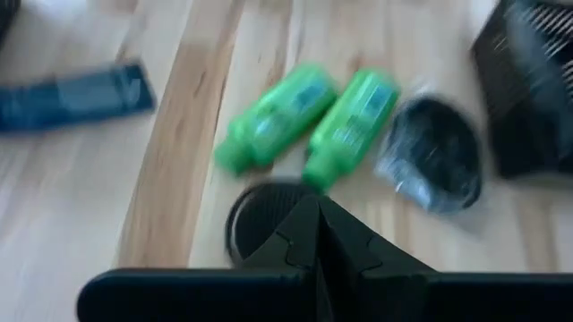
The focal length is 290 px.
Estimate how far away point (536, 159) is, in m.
0.176
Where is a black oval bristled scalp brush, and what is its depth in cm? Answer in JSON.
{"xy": [261, 208], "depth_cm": 19.4}
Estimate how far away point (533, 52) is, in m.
0.189
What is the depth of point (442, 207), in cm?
20.5
